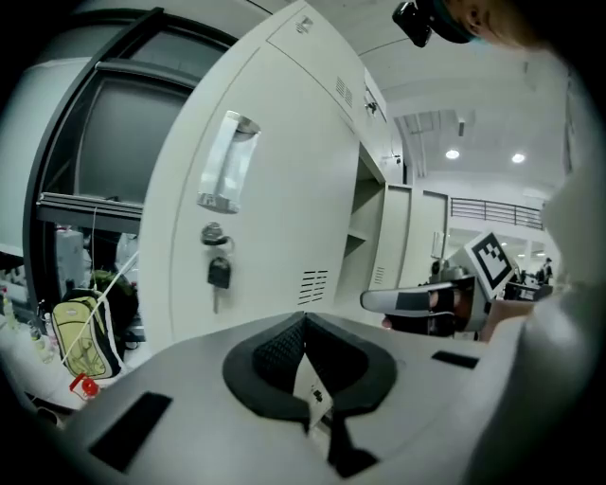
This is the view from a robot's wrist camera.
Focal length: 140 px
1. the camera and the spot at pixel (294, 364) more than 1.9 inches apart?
yes
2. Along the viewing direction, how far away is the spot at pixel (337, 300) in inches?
23.1
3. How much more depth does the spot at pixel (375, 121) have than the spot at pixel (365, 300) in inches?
8.5
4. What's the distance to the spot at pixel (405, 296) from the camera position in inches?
5.1
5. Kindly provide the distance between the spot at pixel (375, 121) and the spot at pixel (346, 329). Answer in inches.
23.4
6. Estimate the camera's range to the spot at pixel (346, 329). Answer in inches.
3.0
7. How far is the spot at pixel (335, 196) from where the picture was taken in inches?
10.0
